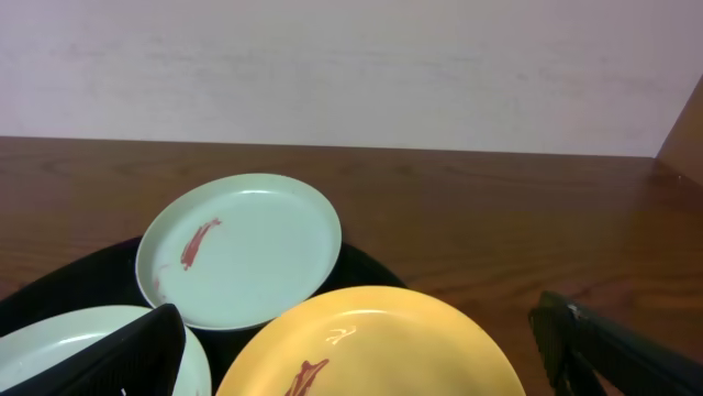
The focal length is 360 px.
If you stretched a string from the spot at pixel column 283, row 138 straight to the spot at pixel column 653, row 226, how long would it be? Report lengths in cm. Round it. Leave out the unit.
54

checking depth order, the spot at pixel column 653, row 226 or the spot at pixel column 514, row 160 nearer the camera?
spot at pixel column 653, row 226

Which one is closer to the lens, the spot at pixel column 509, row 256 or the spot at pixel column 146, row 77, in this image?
spot at pixel column 509, row 256

